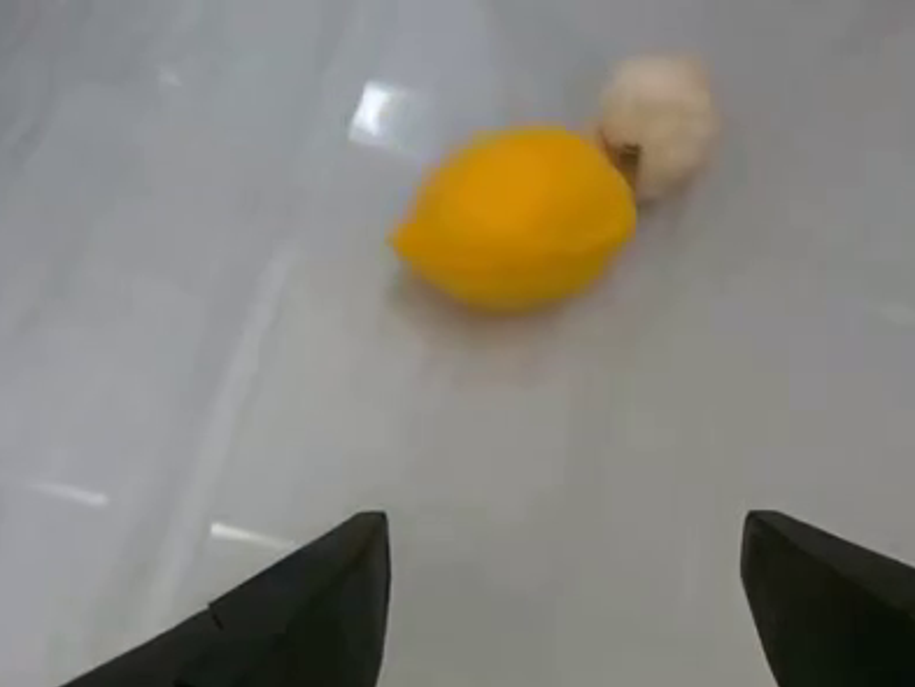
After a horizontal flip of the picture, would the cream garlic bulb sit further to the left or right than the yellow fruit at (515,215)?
Left.
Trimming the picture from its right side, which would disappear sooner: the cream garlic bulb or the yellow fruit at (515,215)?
The cream garlic bulb.
